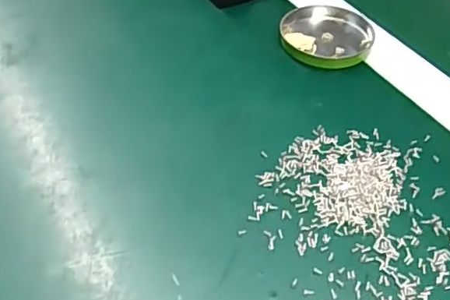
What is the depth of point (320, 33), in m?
0.384
